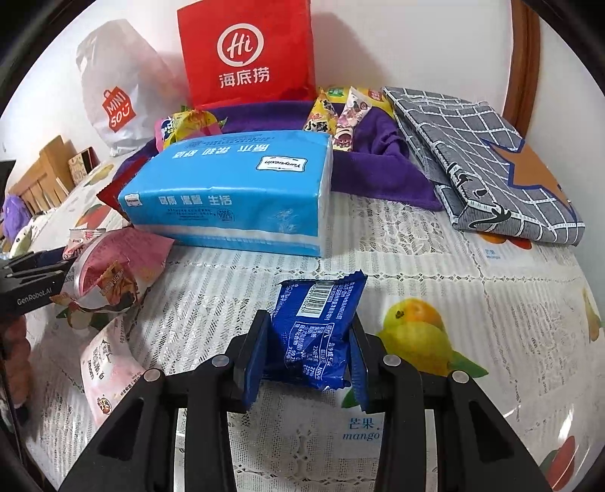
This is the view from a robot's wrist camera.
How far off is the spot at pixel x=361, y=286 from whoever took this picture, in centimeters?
~11cm
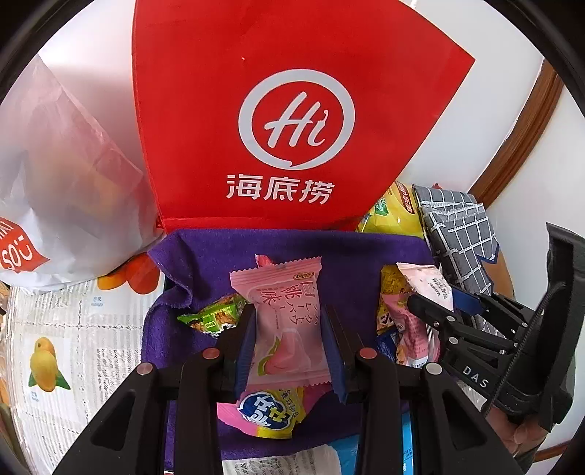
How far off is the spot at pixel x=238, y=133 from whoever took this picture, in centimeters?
~14cm
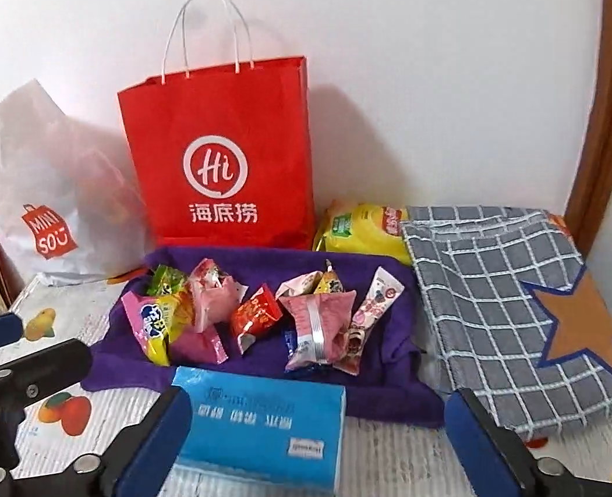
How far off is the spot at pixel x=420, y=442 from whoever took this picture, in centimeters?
~28cm
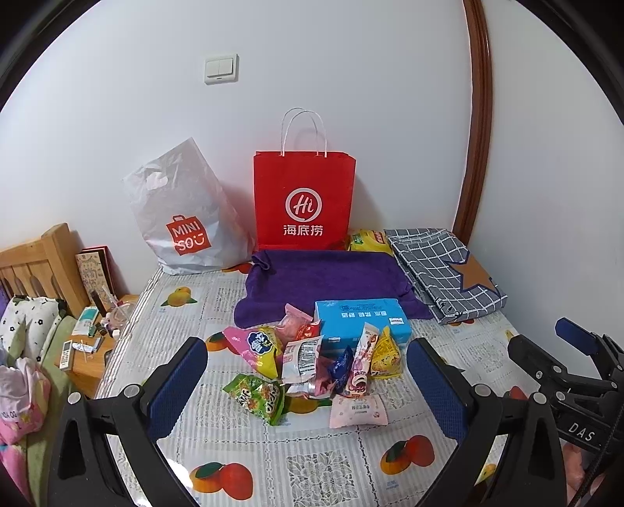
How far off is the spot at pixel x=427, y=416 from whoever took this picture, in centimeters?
~28cm
